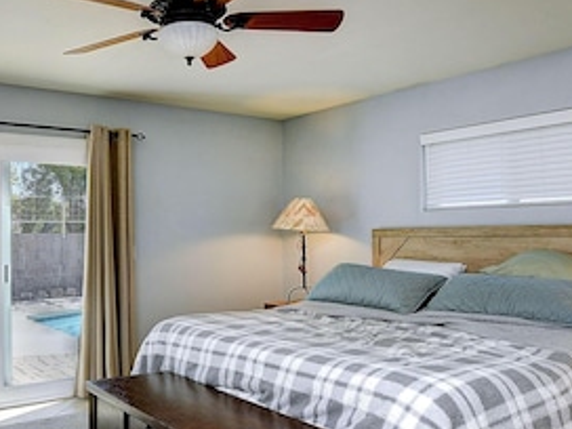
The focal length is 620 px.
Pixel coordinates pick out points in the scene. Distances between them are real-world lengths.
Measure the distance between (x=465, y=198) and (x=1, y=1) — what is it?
3.22m

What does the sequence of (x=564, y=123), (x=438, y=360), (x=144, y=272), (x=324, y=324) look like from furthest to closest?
1. (x=144, y=272)
2. (x=564, y=123)
3. (x=324, y=324)
4. (x=438, y=360)

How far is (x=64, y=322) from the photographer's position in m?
4.64

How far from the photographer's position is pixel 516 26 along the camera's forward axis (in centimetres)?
375

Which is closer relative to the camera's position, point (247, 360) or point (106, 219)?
point (247, 360)

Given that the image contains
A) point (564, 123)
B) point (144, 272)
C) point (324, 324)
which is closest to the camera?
point (324, 324)

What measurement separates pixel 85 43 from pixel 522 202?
2913mm

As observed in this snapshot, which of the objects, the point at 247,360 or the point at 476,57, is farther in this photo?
the point at 476,57

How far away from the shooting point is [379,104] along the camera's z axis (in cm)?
522

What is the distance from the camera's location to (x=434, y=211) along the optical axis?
15.7ft

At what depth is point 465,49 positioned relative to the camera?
4108mm

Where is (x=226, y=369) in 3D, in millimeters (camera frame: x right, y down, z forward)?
(-281, 717, 2783)

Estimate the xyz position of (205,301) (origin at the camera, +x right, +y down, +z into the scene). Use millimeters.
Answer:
(-729, 784, 5403)

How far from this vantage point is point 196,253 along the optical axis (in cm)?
538

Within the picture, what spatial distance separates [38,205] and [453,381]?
3.49m

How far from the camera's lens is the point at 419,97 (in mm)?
4952

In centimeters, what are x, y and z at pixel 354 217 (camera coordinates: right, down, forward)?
(54, 6, 533)

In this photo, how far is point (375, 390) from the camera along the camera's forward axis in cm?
213

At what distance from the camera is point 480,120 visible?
4578mm

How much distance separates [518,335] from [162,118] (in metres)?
3.38

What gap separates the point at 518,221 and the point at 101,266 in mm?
2936

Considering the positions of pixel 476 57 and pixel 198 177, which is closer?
pixel 476 57

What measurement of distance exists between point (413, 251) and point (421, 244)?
87 mm
